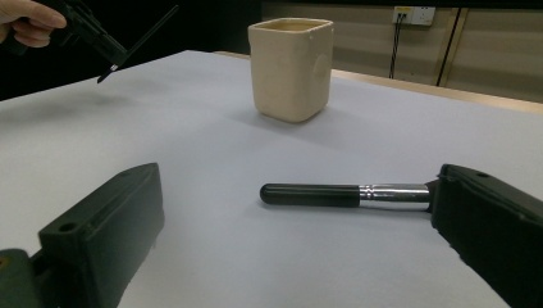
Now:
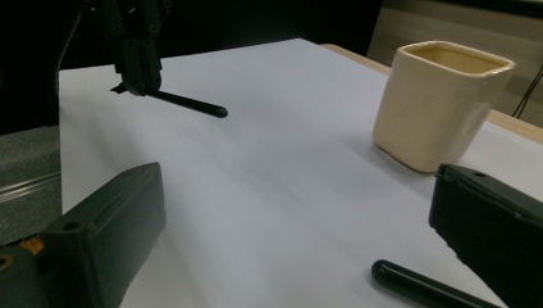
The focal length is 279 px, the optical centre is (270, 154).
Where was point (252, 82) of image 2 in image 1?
[144, 92]
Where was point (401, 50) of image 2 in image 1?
[251, 27]
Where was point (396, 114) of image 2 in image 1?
[263, 80]
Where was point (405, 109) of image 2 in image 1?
[267, 74]
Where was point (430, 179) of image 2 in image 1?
[306, 125]
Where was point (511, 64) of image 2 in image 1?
[330, 23]
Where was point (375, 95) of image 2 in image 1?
hidden
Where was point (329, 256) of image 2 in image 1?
[227, 198]
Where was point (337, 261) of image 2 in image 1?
[234, 199]
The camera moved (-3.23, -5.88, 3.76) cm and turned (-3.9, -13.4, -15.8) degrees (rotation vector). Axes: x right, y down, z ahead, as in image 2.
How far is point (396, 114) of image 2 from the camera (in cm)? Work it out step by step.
Same point in image 1: (263, 80)
Lens distortion: small
Without the rotation = (263, 80) rotated by (3.9, 13.4, 15.8) degrees = (353, 67)
Shift in y = 67 - 114 = -47 px
Pixels from centre = 67 - 154 = -87 px
Depth = (focal length · move down - pixels from centre · move ahead) / shift = (279 · (-5.88) - (-87) · 3.76) / (-47) = (-1640.52 - (-327.12)) / (-47) = -1313.4 / (-47) = 27.9 cm
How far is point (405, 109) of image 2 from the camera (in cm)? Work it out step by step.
Same point in image 1: (267, 74)
Lens distortion: small
Without the rotation = (267, 74) rotated by (3.9, 13.4, 15.8) degrees = (359, 62)
Shift in y = 62 - 109 = -47 px
Pixels from centre = 62 - 154 = -92 px
Depth = (focal length · move down - pixels from centre · move ahead) / shift = (279 · (-5.88) - (-92) · 3.76) / (-47) = (-1640.52 - (-345.92)) / (-47) = -1294.6 / (-47) = 27.5 cm
